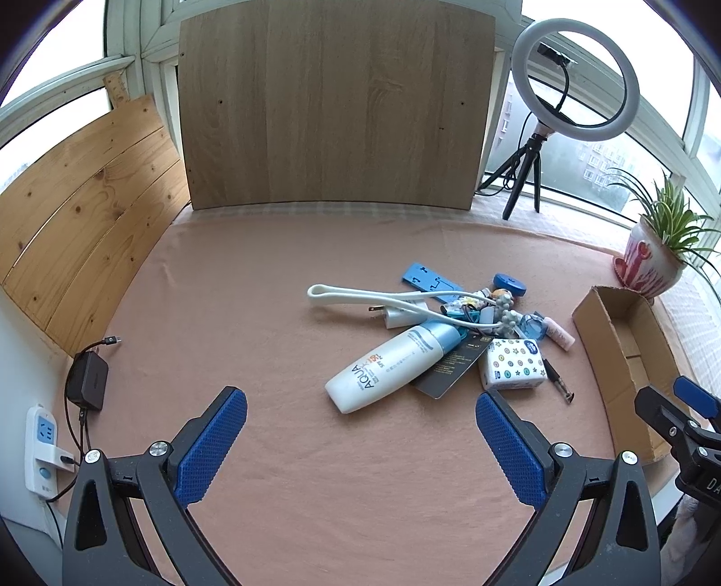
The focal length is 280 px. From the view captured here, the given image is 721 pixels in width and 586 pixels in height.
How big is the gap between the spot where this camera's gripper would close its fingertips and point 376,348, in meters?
0.16

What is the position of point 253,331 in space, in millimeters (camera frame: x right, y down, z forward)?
(-122, 27, 295)

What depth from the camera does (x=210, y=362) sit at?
10.49 inches

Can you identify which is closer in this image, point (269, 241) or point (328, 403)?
point (328, 403)

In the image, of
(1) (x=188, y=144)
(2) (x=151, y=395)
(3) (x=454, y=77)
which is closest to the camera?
(2) (x=151, y=395)

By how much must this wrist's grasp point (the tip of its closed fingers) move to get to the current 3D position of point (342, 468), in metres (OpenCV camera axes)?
(-0.017, 0.104, 0.083)

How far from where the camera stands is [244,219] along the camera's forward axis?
16.96 inches

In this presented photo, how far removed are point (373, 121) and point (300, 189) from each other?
17.5cm

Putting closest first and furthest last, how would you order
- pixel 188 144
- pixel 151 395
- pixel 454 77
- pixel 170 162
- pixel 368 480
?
pixel 368 480 → pixel 151 395 → pixel 454 77 → pixel 188 144 → pixel 170 162

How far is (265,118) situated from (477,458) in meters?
0.55

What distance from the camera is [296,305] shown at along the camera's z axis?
1.056 feet

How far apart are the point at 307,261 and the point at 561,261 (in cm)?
45.1

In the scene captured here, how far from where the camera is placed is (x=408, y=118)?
37.8 centimetres

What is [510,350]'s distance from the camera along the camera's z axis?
0.26m

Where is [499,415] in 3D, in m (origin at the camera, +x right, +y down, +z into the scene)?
(0.050, 0.039, 0.087)

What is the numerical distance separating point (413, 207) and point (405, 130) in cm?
14.5

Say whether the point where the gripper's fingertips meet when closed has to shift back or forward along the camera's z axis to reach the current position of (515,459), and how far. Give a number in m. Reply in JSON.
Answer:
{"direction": "back", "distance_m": 0.059}

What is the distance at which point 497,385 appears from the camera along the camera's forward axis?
0.25 m

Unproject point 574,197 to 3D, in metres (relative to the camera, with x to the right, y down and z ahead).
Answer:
(0.633, -0.330, 0.602)

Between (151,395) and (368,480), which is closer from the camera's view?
(368,480)

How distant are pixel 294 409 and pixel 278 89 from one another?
462mm

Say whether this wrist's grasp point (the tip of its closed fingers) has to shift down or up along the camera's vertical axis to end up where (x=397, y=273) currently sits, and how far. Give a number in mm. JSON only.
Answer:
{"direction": "up", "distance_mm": 80}

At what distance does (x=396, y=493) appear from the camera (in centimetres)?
20.0

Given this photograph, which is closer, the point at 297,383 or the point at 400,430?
the point at 400,430

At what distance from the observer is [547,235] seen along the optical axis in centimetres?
46.1

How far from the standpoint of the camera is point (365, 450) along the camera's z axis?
224 mm

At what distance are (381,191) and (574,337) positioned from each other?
0.40 metres
